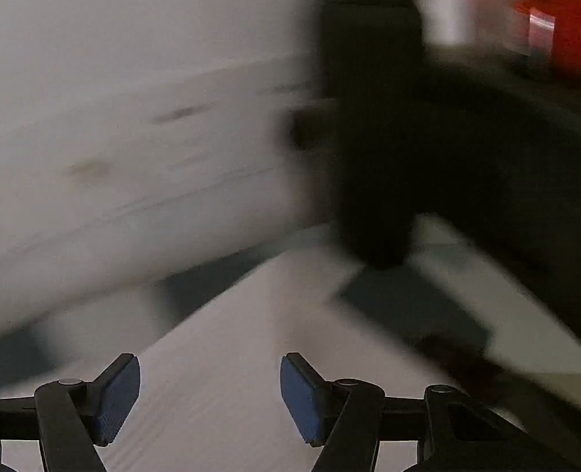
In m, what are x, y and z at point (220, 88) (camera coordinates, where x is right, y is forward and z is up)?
(-0.049, 0.301, 0.112)

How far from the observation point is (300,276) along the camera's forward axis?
0.345m

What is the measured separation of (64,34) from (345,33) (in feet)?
0.607

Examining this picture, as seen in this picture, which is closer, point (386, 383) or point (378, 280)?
point (386, 383)

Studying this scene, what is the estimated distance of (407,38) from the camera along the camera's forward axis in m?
0.244

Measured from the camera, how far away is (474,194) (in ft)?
1.178

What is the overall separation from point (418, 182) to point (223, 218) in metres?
0.163

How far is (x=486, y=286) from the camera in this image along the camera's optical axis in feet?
1.066

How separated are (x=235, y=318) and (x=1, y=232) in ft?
0.618

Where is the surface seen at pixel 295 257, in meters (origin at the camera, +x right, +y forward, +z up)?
(0.004, 0.366, -0.019)

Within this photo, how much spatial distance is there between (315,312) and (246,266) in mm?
92

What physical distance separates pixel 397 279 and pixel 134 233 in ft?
0.708

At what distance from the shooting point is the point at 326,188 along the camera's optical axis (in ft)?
1.149

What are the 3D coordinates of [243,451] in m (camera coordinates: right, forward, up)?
(-0.022, 0.207, -0.117)

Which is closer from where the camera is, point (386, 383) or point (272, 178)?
point (386, 383)

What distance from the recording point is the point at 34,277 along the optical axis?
0.953 feet

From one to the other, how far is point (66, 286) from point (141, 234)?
0.078 metres

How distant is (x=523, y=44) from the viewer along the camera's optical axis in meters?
0.298

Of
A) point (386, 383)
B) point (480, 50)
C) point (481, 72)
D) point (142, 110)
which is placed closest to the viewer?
point (386, 383)

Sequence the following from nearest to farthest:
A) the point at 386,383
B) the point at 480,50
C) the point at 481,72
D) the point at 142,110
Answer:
1. the point at 386,383
2. the point at 142,110
3. the point at 481,72
4. the point at 480,50

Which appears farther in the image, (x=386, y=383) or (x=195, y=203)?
(x=195, y=203)

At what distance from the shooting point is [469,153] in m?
0.351

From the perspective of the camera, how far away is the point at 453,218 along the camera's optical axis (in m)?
0.389
